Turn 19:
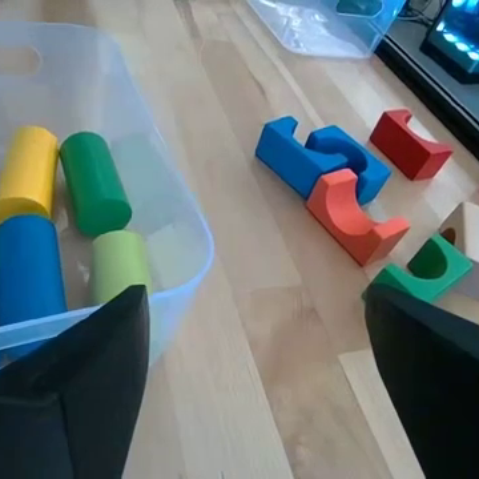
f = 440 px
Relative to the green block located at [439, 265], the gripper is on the left.
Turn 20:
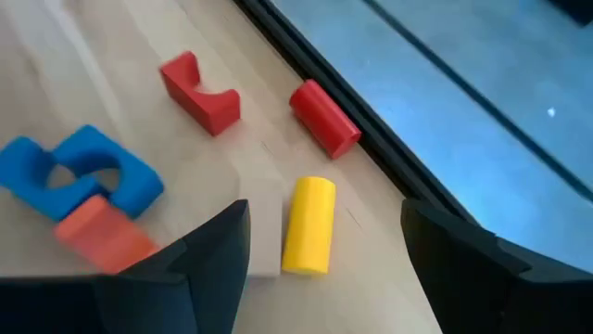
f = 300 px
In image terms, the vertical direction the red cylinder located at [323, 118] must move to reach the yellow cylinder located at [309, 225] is down.
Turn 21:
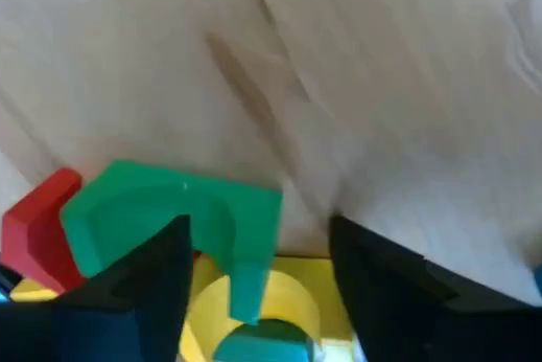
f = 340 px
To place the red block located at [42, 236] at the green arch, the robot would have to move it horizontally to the right in the image.
